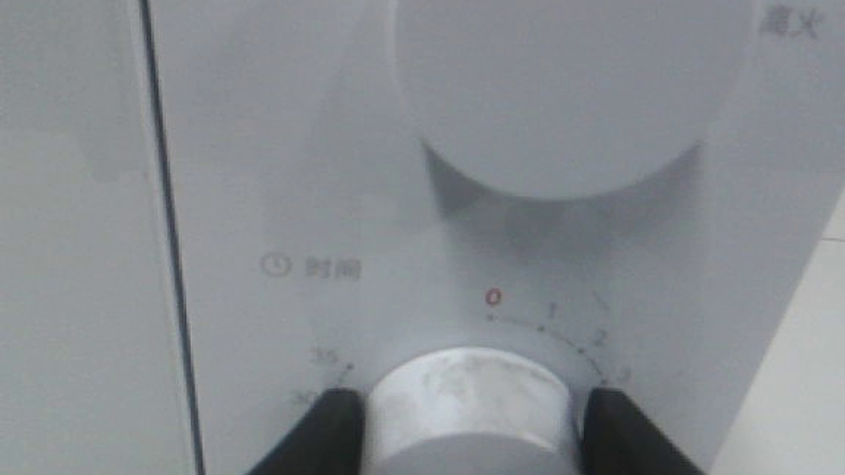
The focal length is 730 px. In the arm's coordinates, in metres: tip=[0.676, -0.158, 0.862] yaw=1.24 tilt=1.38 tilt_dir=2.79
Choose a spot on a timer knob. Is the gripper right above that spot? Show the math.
Timer knob: at (467, 468)
Where the gripper would land: (471, 442)
Error right in the picture ~ -0.003 m
Error up in the picture ~ -0.014 m
Picture right, in the arm's axes = (cos(yaw), sin(yaw)) = (cos(1.24), sin(1.24)) = (0.325, 0.946)
Picture up, in the arm's axes = (-sin(yaw), cos(yaw)) = (-0.946, 0.325)
Move = error right * picture right + error up * picture up = -0.003 * (0.325, 0.946) + (-0.014) * (-0.946, 0.325) = (0.012, -0.007) m
Target = tip + move = (0.676, -0.158) + (0.012, -0.007) = (0.688, -0.165) m
Distance to move = sqrt(0.012**2 + (-0.007)**2) = 0.014 m
Lined up (within 0.02 m)? 0.014 < 0.02, so yes
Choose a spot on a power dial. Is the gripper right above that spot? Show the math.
Power dial: at (572, 50)
Where the gripper would land: (471, 442)
Error right in the picture ~ -0.001 m
Error up in the picture ~ -0.015 m (measured parallel to the ground, though from here the point appears above the landing spot)
Picture right, in the arm's axes = (cos(yaw), sin(yaw)) = (cos(1.24), sin(1.24)) = (0.325, 0.946)
Picture up, in the arm's axes = (-sin(yaw), cos(yaw)) = (-0.946, 0.325)
Move = error right * picture right + error up * picture up = -0.001 * (0.325, 0.946) + (-0.015) * (-0.946, 0.325) = (0.014, -0.006) m
Target = tip + move = (0.676, -0.158) + (0.014, -0.006) = (0.690, -0.164) m
Distance to move = sqrt(0.014**2 + (-0.006)**2) = 0.015 m
Lined up (within 0.02 m)? 0.015 < 0.02, so yes
